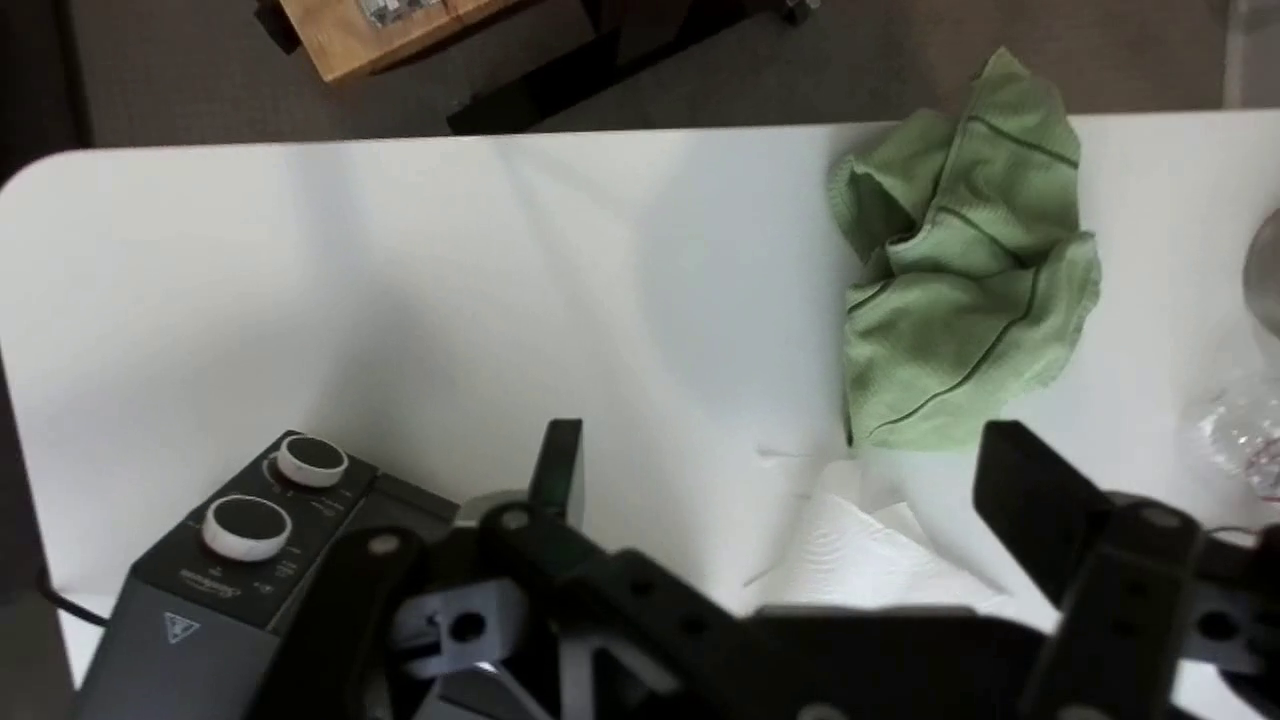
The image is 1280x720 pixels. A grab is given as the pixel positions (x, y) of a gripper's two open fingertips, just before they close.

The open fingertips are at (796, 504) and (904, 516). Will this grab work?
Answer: Yes

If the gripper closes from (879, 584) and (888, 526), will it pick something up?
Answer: No

